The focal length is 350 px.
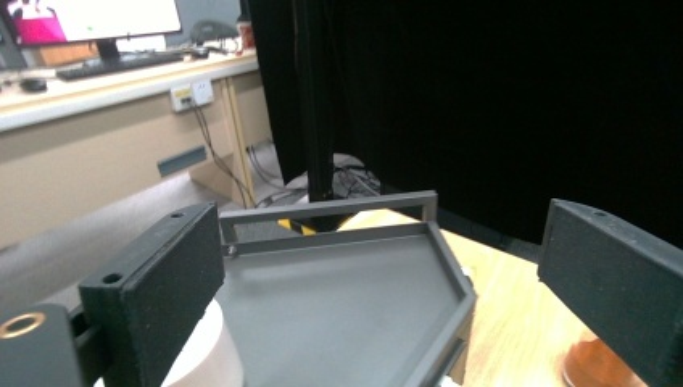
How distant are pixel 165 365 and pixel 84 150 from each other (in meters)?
1.501

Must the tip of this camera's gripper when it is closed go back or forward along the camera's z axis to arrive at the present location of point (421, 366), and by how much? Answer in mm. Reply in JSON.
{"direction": "forward", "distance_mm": 154}

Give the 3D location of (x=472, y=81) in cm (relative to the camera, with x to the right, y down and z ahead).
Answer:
(42.0, -36.3, 112.3)

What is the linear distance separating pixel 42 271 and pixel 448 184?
1801 mm

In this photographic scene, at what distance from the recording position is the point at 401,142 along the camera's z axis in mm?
1439

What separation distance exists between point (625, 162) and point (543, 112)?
0.240 meters

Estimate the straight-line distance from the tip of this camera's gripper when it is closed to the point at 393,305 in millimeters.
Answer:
250

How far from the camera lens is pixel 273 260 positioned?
1.361ft

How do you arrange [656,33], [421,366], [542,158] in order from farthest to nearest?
[542,158], [656,33], [421,366]

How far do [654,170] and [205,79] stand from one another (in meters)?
1.581

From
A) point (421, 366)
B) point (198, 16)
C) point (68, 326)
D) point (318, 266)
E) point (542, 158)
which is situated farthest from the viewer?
point (198, 16)

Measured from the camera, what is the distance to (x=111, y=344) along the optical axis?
0.065m

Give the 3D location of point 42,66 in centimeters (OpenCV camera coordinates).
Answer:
(-129.7, -55.3, 150.8)

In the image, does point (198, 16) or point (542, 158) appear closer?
point (542, 158)

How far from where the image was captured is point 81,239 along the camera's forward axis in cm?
177.2

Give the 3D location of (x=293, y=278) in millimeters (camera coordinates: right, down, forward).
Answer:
(-53, 92, 385)

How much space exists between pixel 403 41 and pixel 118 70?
3.862 ft

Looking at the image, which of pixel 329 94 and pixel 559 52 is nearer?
pixel 559 52

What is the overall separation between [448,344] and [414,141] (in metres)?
1.166

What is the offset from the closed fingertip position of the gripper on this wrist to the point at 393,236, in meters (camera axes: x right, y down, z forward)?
(0.054, 0.043, 0.315)

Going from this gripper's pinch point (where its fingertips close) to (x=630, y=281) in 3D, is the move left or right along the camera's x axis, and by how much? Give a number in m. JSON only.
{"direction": "right", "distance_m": 0.049}

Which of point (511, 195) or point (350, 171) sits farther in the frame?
point (350, 171)

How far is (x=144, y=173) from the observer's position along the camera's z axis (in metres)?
1.472

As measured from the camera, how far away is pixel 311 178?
1.708 m

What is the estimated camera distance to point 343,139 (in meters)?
1.789

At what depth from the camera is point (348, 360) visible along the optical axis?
11.52 inches

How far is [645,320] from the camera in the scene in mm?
68
